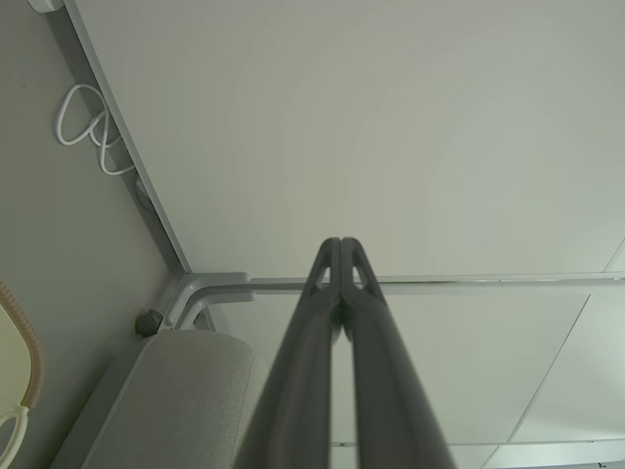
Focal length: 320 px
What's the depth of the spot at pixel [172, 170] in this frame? It's 72.1cm away.
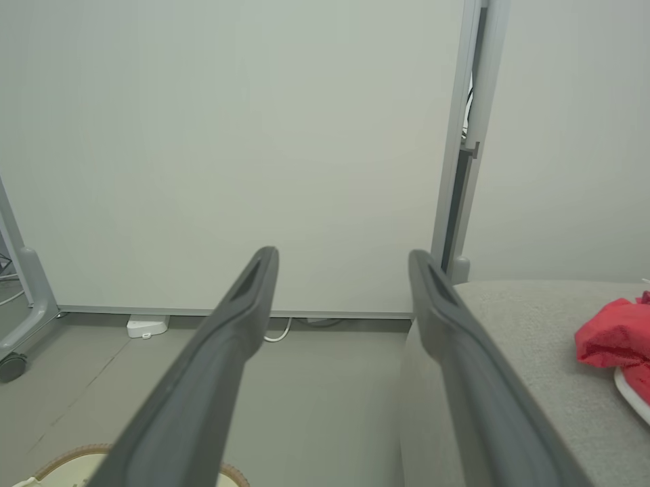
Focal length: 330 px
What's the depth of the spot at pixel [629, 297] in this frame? It's 38.4cm away.
